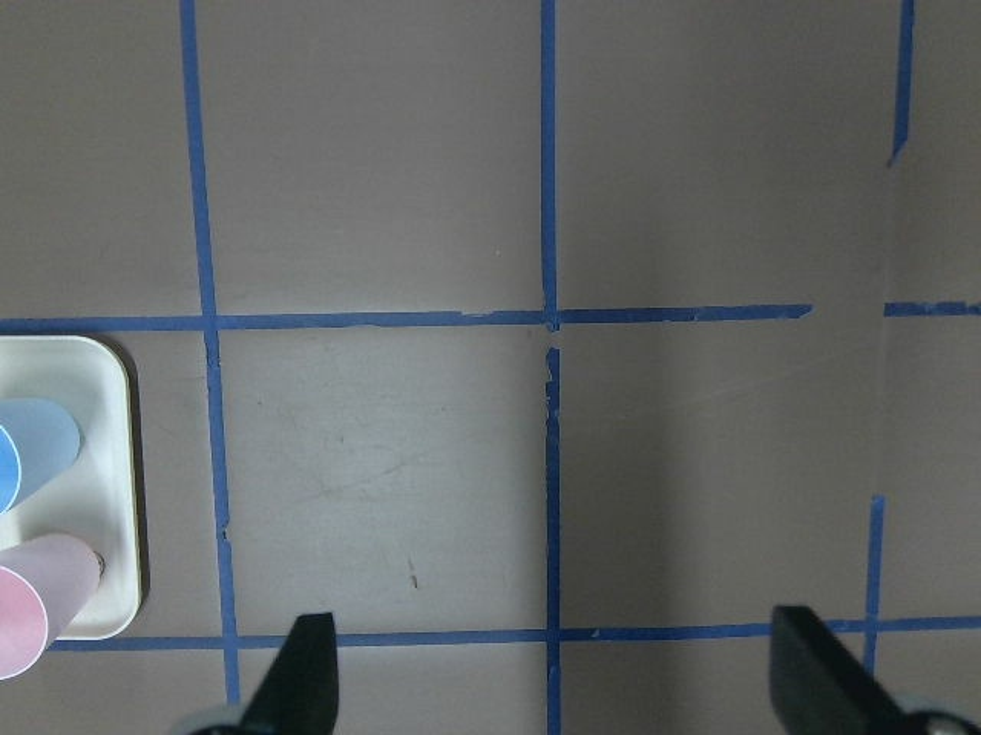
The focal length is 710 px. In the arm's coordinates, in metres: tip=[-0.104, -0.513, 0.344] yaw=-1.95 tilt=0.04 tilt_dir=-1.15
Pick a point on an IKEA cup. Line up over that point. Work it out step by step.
IKEA cup: pixel (39, 432)
Going straight down, the gripper lands at: (504, 408)
Error right in the picture ≈ -0.300 m
Error up in the picture ≈ -0.003 m
Picture right, in the arm's axes = (cos(yaw), sin(yaw)) = (cos(-1.95), sin(-1.95)) = (-0.370, -0.929)
Picture up, in the arm's axes = (-sin(yaw), cos(yaw)) = (0.929, -0.370)
Move = error right × picture right + error up × picture up = -0.300 × (-0.370, -0.929) + (-0.003) × (0.929, -0.370) = (0.108, 0.280) m
New position = tip + move = (-0.104, -0.513) + (0.108, 0.280) = (0.004, -0.233) m
Length of the move = √(0.108² + 0.280²) = 0.300 m
Lined up before moving (within 0.02 m)? 0.300 ≥ 0.02, so no
